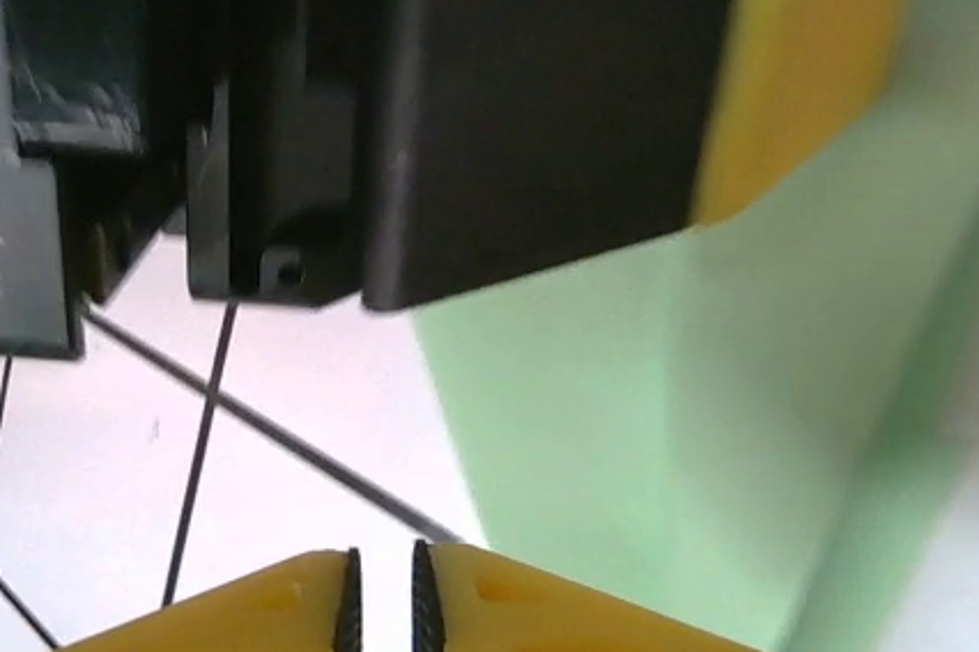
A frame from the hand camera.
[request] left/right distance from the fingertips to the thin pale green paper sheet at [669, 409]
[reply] 0.047 metres to the right, roughly.
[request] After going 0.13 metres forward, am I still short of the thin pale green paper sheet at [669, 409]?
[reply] no
